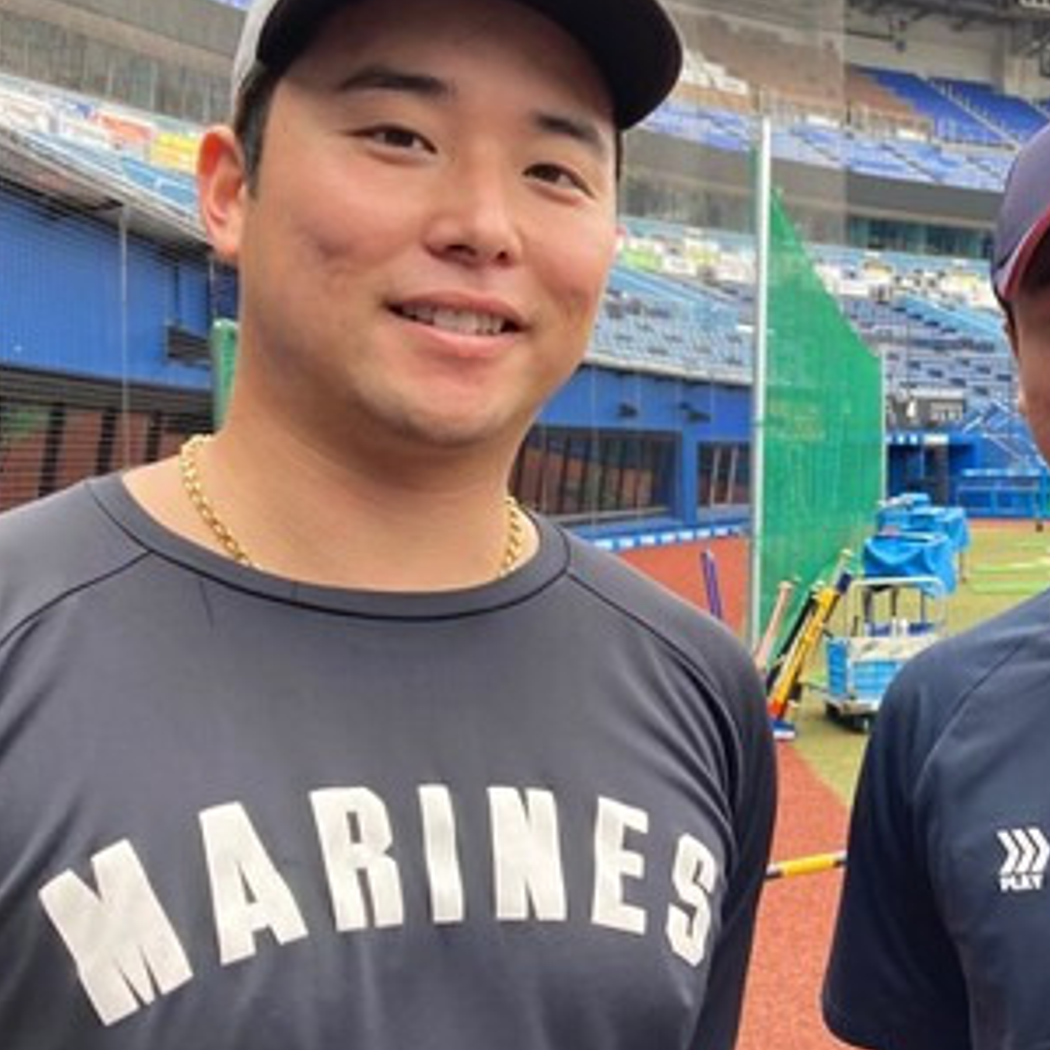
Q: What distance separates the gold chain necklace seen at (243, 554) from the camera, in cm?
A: Around 91.8 centimeters.
